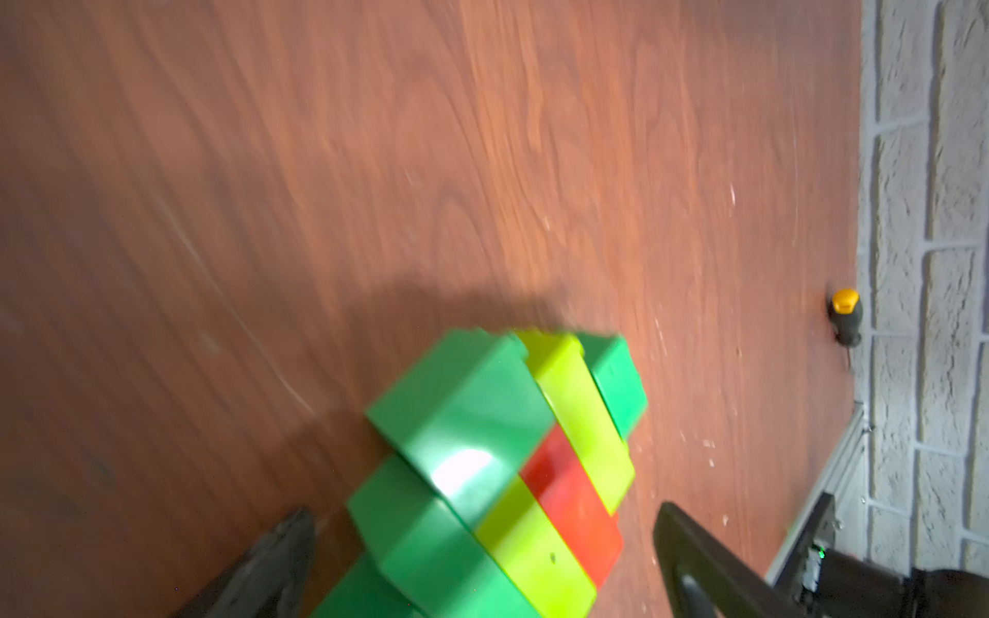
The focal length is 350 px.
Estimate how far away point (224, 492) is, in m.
0.086
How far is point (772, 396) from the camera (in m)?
0.300
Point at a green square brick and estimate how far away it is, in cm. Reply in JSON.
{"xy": [465, 415], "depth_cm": 8.7}
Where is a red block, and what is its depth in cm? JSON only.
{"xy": [554, 475], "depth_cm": 10.2}
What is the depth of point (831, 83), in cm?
35.0
